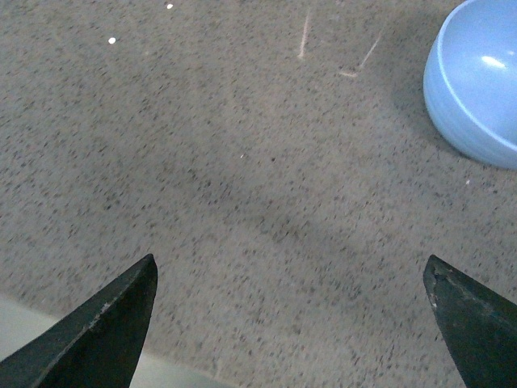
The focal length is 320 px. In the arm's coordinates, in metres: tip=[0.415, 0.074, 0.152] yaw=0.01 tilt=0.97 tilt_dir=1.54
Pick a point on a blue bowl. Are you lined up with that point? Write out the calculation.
Blue bowl: pixel (471, 68)
Going straight down, the gripper lands at: (258, 310)
Error right in the image ≈ 0.174 m
Error up in the image ≈ 0.192 m
Image right, in the arm's axes = (cos(yaw), sin(yaw)) = (cos(0.01), sin(0.01)) = (1.000, 0.010)
Image up, in the arm's axes = (-sin(yaw), cos(yaw)) = (-0.010, 1.000)
Move = error right × image right + error up × image up = 0.174 × (1.000, 0.010) + 0.192 × (-0.010, 1.000) = (0.172, 0.194) m
Target = tip + move = (0.415, 0.074) + (0.172, 0.194) = (0.587, 0.268) m
Distance to move = √(0.172² + 0.194²) = 0.259 m
Lined up (within 0.02 m)? 0.259 ≥ 0.02, so no
